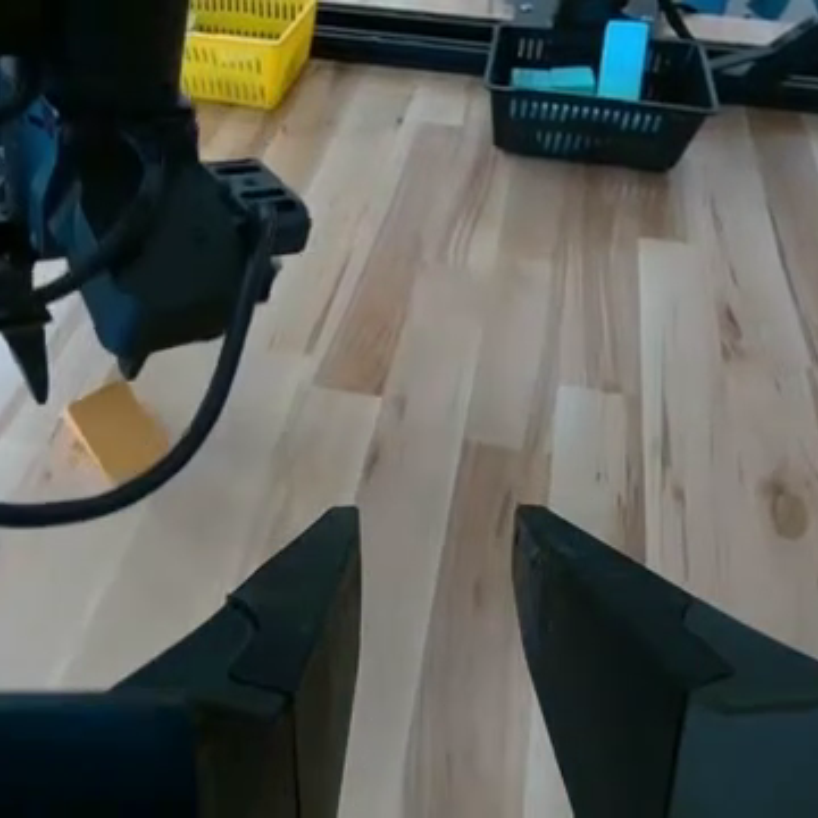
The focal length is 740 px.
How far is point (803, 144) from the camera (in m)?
0.551
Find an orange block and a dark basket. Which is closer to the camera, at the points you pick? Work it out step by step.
Orange block: at (117, 430), depth ≈ 34.4 cm
Dark basket: at (562, 126), depth ≈ 50.6 cm
Depths: 34.4 < 50.6
Closer: orange block
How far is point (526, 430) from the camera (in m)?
0.365
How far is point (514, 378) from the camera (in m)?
0.388
